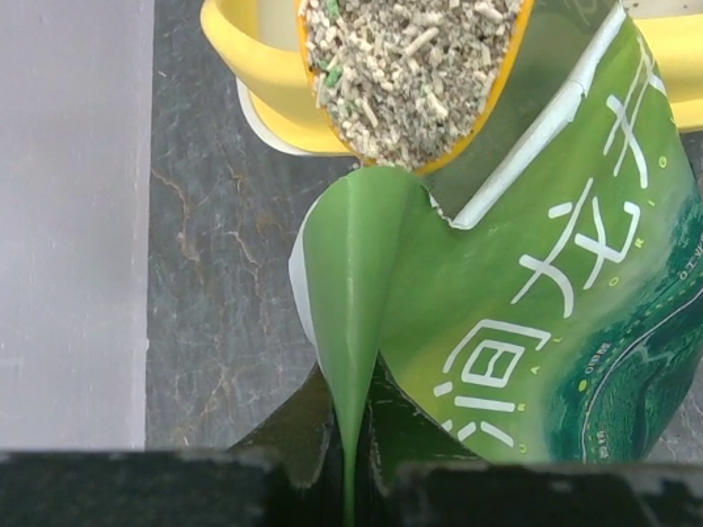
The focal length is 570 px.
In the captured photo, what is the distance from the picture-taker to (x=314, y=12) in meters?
0.135

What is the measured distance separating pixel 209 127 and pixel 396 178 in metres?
0.426

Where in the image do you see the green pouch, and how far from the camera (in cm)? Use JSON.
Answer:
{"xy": [569, 316], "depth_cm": 18.6}

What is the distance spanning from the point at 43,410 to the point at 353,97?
1.481 ft

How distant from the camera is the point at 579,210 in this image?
0.533 ft

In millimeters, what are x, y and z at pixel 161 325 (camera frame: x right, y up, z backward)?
(-177, -59, -529)

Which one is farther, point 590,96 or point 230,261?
point 230,261

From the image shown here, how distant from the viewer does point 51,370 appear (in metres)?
0.476

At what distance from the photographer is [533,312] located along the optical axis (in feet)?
0.571

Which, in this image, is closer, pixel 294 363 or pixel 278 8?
pixel 278 8

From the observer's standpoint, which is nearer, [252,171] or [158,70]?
[252,171]

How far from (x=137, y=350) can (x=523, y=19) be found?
49.8 cm

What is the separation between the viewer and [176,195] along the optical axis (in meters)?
0.523

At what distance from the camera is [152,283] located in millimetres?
536

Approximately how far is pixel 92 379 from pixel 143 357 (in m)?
0.049

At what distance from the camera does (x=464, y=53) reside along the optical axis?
132mm

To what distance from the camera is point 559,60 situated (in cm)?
13.7

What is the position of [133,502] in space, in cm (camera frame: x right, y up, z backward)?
(-1.2, -1.4, -3.2)
